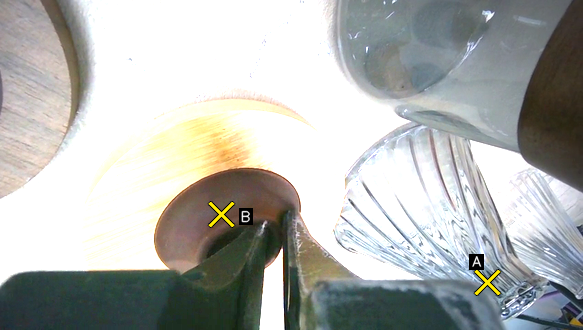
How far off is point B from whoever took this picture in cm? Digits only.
11.8

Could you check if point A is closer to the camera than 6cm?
No.

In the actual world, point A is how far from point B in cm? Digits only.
12.3

